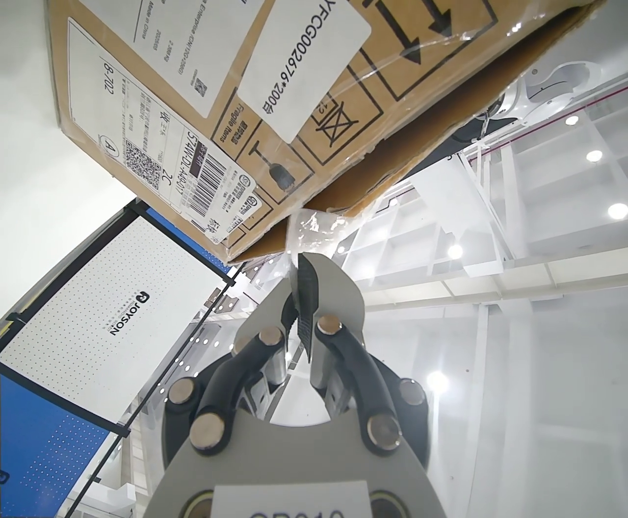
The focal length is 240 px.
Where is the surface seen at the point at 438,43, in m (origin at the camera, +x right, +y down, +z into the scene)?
(0.039, -0.065, 0.064)

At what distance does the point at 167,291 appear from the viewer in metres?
2.07

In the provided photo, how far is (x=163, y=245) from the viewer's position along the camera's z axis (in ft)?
7.00

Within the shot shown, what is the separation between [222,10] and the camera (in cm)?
7.5

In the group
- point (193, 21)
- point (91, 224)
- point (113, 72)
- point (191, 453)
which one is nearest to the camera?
point (191, 453)

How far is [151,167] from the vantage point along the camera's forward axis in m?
0.15

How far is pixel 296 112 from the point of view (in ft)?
0.31

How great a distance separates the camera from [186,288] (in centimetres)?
216.0

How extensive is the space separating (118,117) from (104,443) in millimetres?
2427

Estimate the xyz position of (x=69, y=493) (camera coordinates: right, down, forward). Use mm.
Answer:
(-1636, 1579, 1380)

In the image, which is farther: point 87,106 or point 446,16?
point 87,106

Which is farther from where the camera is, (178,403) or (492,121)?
(492,121)

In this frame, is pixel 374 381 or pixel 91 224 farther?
pixel 91 224

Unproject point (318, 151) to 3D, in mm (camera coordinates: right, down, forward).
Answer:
(4, -48, 104)

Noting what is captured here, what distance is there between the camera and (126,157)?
15.3 centimetres

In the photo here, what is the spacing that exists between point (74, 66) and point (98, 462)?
2500 mm

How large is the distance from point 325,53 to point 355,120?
0.03m

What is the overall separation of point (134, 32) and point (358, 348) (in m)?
0.15

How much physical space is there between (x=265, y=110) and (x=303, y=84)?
21 mm

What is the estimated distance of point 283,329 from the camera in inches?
3.44

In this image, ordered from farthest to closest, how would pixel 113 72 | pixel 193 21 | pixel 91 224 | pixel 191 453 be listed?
pixel 91 224 > pixel 113 72 > pixel 193 21 > pixel 191 453

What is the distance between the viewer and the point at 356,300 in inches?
3.71
